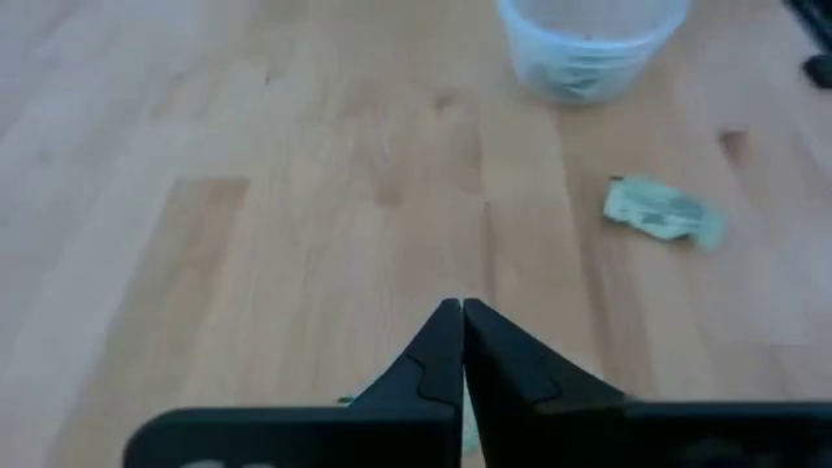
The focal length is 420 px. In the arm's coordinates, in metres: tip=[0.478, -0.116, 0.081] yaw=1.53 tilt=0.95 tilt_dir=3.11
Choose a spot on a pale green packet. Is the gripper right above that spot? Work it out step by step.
Pale green packet: pixel (645, 203)
Where the gripper would land: (448, 395)
Error right in the image ~ 0.107 m
Error up in the image ~ 0.094 m
Image right, in the arm's axes = (cos(yaw), sin(yaw)) = (cos(1.53), sin(1.53)) = (0.041, 0.999)
Image up, in the arm's axes = (-sin(yaw), cos(yaw)) = (-0.999, 0.041)
Move = error right * image right + error up * image up = 0.107 * (0.041, 0.999) + 0.094 * (-0.999, 0.041) = (-0.090, 0.111) m
Target = tip + move = (0.478, -0.116) + (-0.090, 0.111) = (0.388, -0.005) m
Distance to move = sqrt((-0.090)**2 + 0.111**2) = 0.143 m
Lined up (within 0.02 m)? 0.143 >= 0.02, so no
